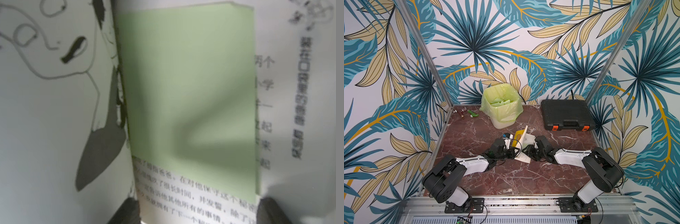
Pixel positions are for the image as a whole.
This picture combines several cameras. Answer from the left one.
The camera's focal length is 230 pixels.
how to center the jaws on the green note at pixel (188,96)? left or right, up or down, how much
Just 5 millimeters to the left and 37 millimeters up.

Distance from the jaw tips to the green note at pixel (188,96) along the approach axis?
23 millimeters from the fingertips.

